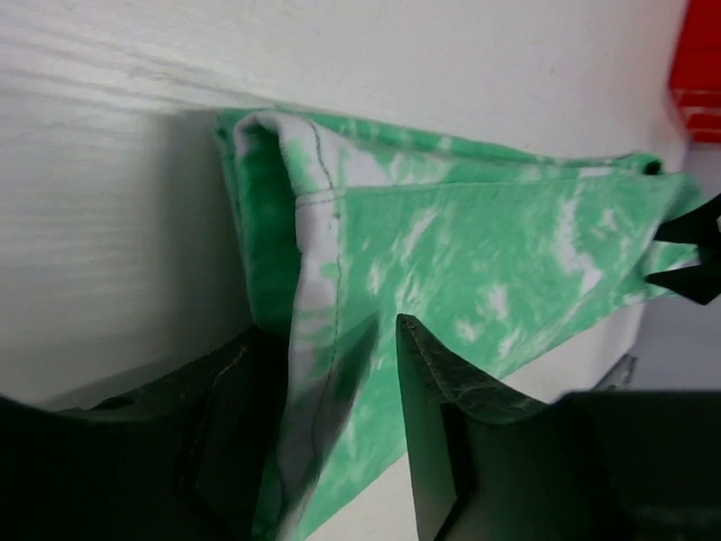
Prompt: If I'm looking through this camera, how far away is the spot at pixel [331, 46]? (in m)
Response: The distance between the lens and the spot at pixel [331, 46] is 0.139 metres.

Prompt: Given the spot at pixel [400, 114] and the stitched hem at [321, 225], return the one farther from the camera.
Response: Measured from the camera, the farther of the spot at pixel [400, 114] and the stitched hem at [321, 225] is the spot at pixel [400, 114].

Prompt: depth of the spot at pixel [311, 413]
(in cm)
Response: The depth of the spot at pixel [311, 413] is 12.5 centimetres.

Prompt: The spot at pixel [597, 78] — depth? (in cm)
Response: Relative to the camera, the spot at pixel [597, 78] sits at a depth of 33.5 centimetres.

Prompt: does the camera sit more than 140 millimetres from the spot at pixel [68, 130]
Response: no

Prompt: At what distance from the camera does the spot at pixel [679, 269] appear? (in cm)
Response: From the lens, the spot at pixel [679, 269] is about 58.2 centimetres away.

